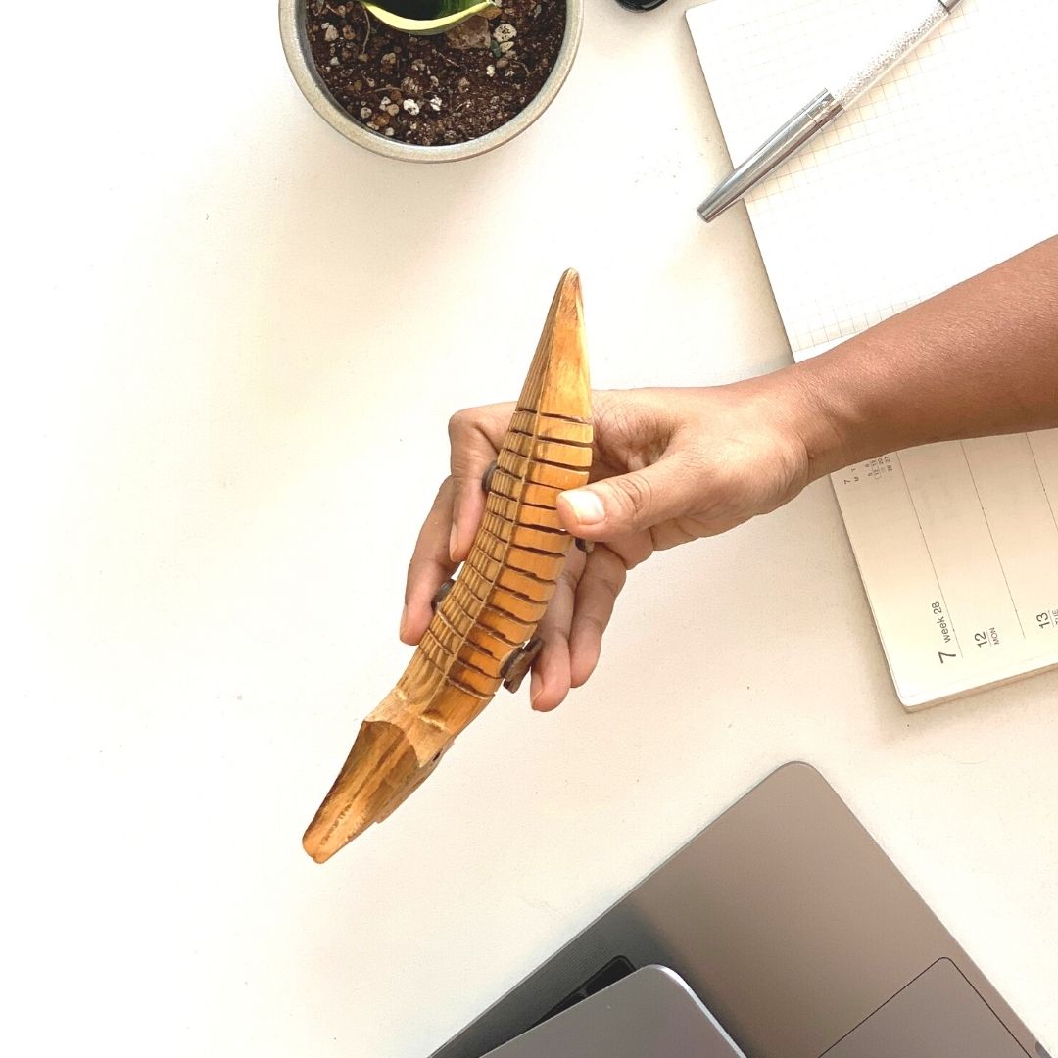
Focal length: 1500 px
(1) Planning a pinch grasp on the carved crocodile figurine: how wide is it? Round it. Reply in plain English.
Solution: roughly 4 cm
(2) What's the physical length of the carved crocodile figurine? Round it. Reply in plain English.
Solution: It's 24 cm long.
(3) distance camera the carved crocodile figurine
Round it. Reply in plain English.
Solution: Close to 57 cm.
